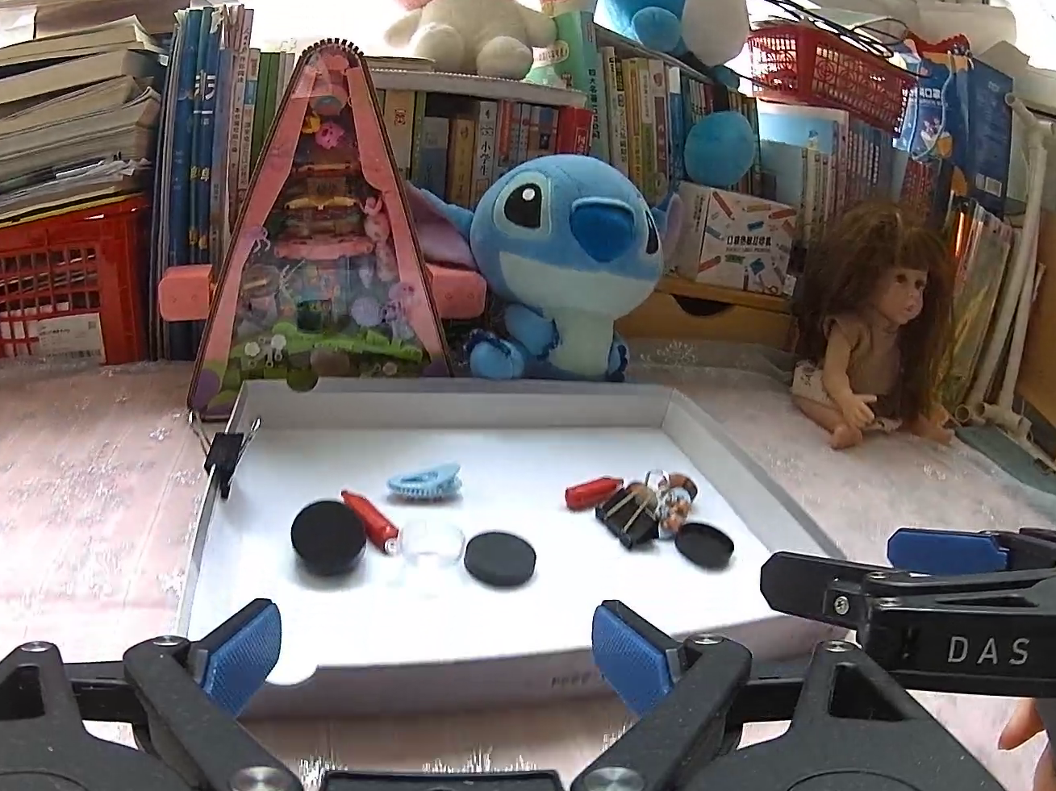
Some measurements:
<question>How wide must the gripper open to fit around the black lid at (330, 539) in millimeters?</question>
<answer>31 mm</answer>
